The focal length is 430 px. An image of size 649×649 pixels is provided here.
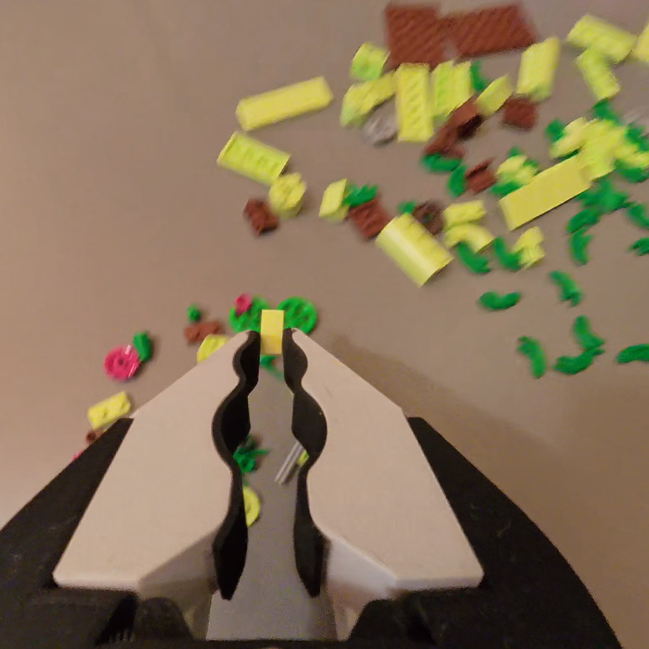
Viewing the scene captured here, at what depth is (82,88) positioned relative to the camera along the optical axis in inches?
9.46

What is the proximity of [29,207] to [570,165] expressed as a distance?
0.269 meters

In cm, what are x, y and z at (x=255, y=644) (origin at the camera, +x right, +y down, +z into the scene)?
(-0.8, 3.9, 4.8)

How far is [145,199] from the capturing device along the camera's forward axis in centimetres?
21.7

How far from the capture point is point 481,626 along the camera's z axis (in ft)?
0.186

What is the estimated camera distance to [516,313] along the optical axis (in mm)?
214

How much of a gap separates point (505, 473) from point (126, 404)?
0.524ft

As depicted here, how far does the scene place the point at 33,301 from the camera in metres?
0.187

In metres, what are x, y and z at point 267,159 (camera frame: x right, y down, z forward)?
(-0.031, -0.080, 0.229)

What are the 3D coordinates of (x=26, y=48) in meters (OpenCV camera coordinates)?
(-0.169, -0.152, 0.247)

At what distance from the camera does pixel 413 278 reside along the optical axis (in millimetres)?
216

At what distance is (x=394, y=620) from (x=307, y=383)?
0.059m

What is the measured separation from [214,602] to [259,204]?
175 mm

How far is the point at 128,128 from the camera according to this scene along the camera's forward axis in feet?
0.765

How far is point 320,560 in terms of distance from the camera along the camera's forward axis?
0.068 meters

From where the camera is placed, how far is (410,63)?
269 millimetres
